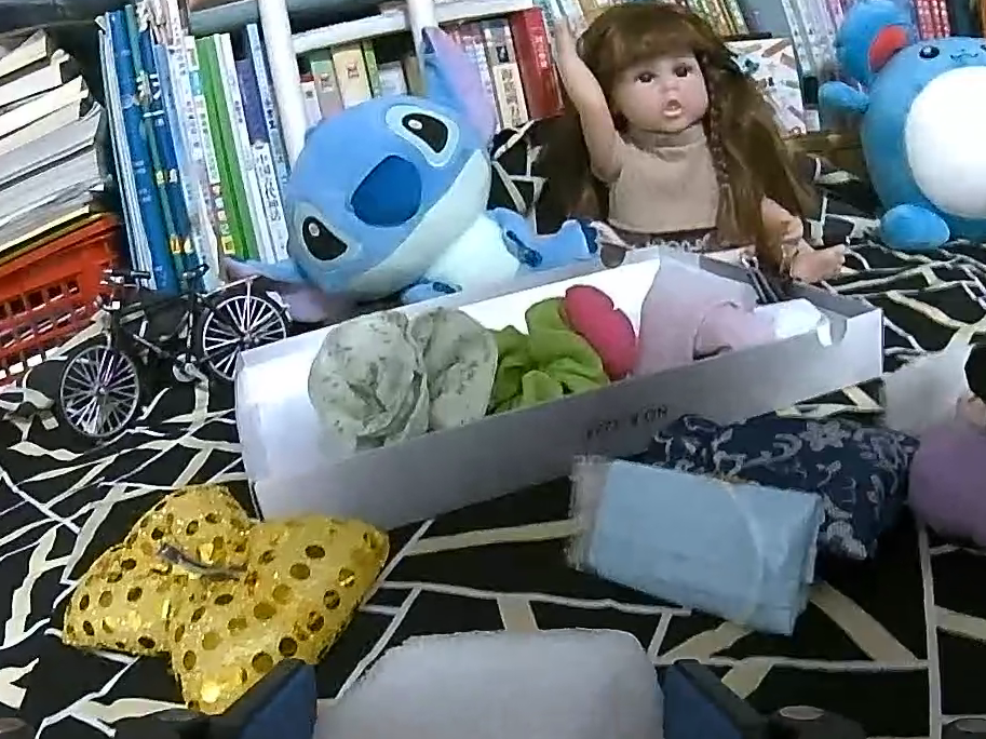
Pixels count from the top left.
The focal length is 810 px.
- If image x increased to the left instead, would the x of the model bicycle minus the x of the dark floral pouch be positive or negative?
= positive
- If I put my fingers on the left side of the model bicycle, from the camera's view, are they between the model bicycle and the light blue roll?
= no
- If you had to point to where the light blue roll is, would you point left or right of centre?
= right
- Turning the picture 90 degrees anticlockwise into portrait, which half would hold the dark floral pouch, the top or bottom?
= top
- If you crop this photo from the top edge downward, is the light blue roll the last of the two to be cut away, compared with the model bicycle?
= yes
- In a coordinate system for this image where y increases upward, would the model bicycle get a higher y value than the dark floral pouch?
= yes
